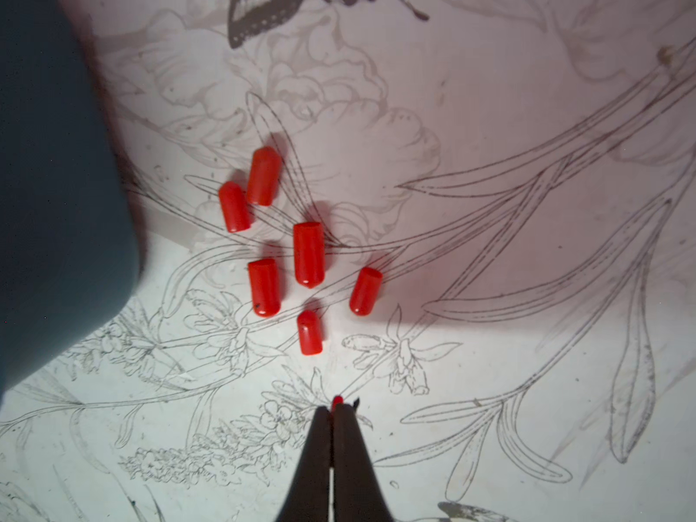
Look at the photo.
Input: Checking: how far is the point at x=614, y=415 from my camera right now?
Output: 117 mm
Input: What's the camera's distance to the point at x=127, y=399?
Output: 163 mm
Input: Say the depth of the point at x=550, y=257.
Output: 104 mm
